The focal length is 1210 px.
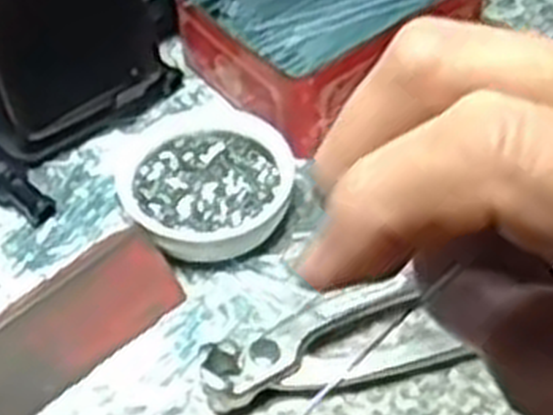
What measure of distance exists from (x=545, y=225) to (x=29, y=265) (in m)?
0.36

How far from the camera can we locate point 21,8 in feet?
1.74

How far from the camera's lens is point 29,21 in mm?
532

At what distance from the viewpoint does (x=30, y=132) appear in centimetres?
53.9

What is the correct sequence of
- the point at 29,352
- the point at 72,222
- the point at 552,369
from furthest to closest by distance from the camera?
the point at 72,222 > the point at 29,352 > the point at 552,369

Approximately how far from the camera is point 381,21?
1.802 feet

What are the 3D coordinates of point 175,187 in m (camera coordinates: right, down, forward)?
(-0.044, -0.009, 0.525)

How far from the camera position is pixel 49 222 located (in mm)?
527

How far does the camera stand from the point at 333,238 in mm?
195

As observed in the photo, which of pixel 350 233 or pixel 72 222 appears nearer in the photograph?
pixel 350 233

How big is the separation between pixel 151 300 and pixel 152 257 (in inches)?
0.69

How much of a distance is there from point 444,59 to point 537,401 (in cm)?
6.2

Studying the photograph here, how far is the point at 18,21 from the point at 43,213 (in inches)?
3.36

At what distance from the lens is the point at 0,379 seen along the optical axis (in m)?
0.46

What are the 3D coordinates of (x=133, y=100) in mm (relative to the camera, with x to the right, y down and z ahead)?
(-66, -49, 556)

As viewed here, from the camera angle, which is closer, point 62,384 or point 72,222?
point 62,384

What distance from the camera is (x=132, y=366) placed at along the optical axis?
0.48 meters

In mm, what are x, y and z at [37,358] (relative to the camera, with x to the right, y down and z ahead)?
(-92, 58, 467)

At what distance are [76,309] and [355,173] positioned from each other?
303mm

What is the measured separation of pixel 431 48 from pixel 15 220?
36.4 centimetres

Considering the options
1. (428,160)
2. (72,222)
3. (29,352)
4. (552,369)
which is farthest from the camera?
(72,222)

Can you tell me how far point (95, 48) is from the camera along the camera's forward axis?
550mm

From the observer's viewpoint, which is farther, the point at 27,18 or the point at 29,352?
the point at 27,18
